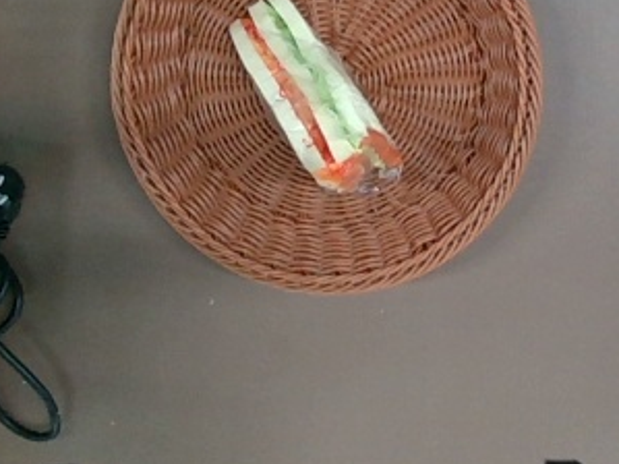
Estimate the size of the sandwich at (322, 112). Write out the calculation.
Actual size ≈ 15.4 cm
Endpoints: (253, 2), (372, 192)
Apparent size = √((372 - 253)² + (192 - 2)²) = 224 px
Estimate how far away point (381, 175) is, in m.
0.50
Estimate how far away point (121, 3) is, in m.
0.58
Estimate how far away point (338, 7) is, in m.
0.57
